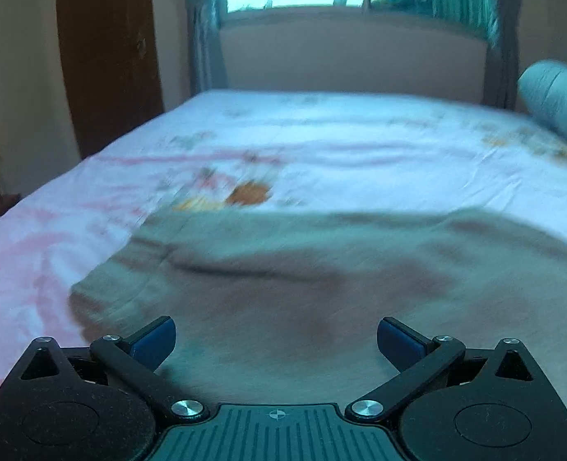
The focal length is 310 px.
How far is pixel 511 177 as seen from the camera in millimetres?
397

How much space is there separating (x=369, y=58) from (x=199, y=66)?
0.896m

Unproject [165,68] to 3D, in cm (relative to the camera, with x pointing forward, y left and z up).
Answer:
(154.6, 69.1, 96.3)

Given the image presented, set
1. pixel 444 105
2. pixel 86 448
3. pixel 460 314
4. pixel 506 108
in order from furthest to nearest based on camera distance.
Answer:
pixel 506 108 → pixel 444 105 → pixel 460 314 → pixel 86 448

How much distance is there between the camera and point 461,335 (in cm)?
16.1

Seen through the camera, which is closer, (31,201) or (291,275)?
(291,275)

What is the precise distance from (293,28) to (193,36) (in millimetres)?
530

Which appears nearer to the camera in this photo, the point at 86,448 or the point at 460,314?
the point at 86,448

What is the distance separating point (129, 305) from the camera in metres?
0.162

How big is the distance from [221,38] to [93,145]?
3.910ft

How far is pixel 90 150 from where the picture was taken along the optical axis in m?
1.877

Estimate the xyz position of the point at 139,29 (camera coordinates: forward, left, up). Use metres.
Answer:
(1.415, 0.854, 1.223)

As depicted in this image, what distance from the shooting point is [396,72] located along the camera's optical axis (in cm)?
144.1

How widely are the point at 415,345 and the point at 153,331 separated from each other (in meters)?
0.101

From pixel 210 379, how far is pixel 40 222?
364mm

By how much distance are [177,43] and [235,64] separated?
1.241ft

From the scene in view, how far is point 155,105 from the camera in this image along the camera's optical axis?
167.1 cm

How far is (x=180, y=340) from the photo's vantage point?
0.543 ft

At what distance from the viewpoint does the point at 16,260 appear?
25.9 cm

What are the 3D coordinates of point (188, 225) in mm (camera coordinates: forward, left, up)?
(231, 73, 4)

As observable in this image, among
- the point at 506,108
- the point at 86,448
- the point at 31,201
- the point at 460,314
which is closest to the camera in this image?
the point at 86,448

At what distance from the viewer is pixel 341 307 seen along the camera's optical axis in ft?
0.612
